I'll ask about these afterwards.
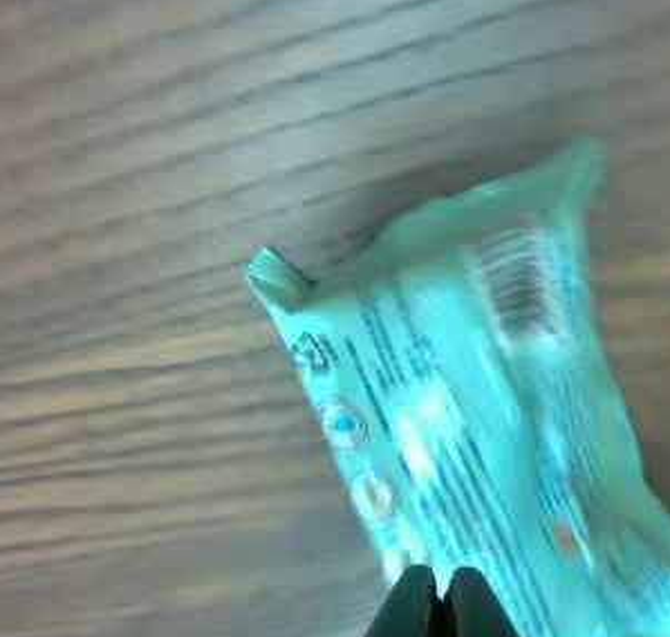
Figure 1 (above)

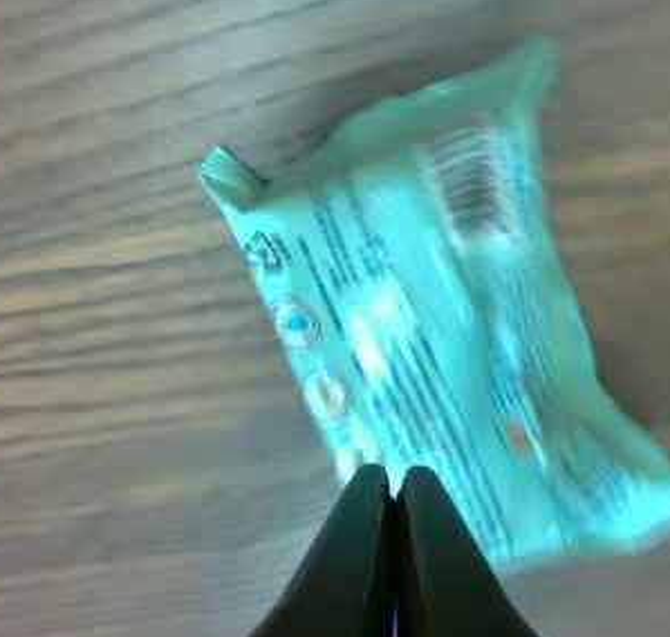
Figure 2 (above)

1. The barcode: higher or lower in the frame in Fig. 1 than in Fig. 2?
lower
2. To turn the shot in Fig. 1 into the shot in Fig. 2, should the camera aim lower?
yes
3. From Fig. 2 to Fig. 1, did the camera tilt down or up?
up
